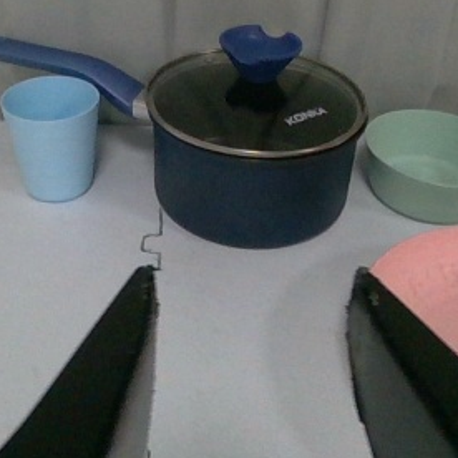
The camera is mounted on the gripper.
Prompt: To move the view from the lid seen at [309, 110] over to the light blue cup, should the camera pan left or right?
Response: Left

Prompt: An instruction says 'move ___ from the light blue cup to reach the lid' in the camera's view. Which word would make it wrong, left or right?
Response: Left

